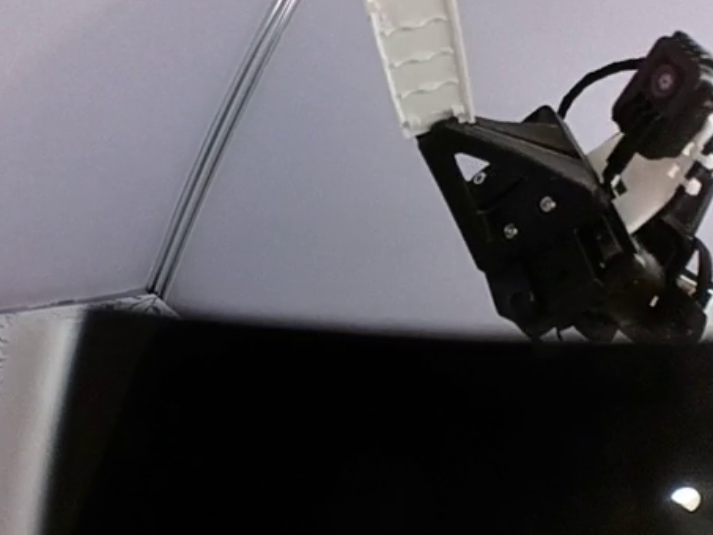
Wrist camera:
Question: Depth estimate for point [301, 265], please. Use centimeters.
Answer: 89 centimeters.

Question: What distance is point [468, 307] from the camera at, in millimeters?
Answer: 798 millimeters.

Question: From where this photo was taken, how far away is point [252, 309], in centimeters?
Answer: 93 centimeters.

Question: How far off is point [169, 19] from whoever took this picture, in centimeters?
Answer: 67 centimeters.

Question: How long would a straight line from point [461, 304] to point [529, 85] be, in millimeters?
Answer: 345 millimeters.

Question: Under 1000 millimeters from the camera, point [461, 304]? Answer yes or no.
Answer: Yes.

